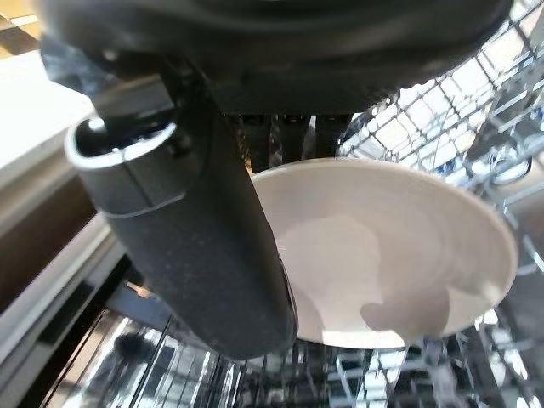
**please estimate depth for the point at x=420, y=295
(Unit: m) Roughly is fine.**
The point at x=420, y=295 sits 0.19 metres from the camera.

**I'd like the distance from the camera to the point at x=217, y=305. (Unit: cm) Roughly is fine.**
From where the picture was taken, the point at x=217, y=305 is about 7 centimetres away.

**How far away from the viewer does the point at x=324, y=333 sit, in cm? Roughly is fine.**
Looking through the camera, the point at x=324, y=333 is about 23 centimetres away.

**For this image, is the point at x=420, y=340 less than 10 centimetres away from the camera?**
Nope.

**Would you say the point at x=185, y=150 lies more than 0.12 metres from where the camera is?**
Nope.

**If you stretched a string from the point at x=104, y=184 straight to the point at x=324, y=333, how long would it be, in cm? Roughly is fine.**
The Euclidean distance from the point at x=104, y=184 to the point at x=324, y=333 measures 23 centimetres.

